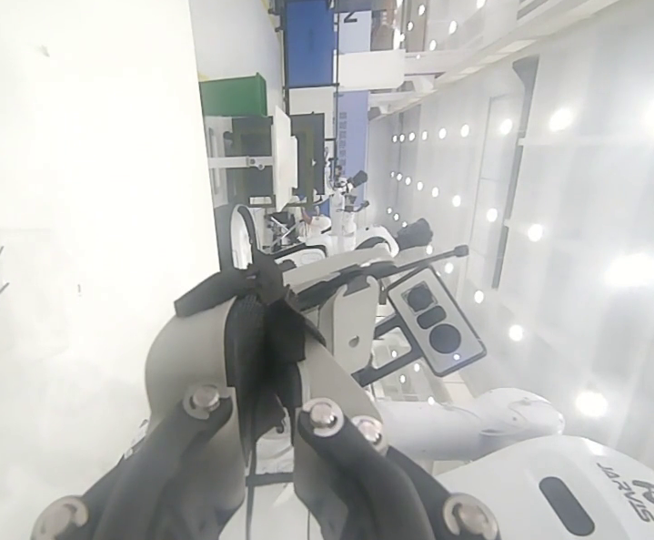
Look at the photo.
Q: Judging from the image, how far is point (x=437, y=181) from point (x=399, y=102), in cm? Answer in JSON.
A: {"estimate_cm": 140.2}
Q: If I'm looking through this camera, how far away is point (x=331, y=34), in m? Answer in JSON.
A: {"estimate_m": 5.898}
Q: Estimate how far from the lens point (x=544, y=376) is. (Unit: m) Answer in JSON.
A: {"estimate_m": 5.581}
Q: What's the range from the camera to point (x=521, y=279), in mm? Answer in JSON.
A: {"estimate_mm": 6052}
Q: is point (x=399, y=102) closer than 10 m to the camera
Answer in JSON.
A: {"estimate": true}
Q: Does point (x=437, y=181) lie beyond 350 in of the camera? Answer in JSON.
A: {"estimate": false}
